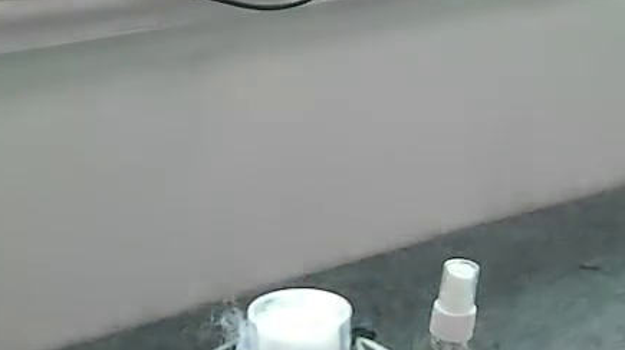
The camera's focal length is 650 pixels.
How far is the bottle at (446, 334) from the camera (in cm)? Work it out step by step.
Physical span: about 2.2 cm
Edge pixels: (430, 334), (471, 334)
Apparent span = 471 - 430 = 41 px
Depth = focal length * physical span / apparent span = 650 * 2.2 / 41 = 34.9 cm
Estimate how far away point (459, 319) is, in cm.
34.6
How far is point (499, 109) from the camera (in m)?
0.57
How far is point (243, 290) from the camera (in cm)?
56.0
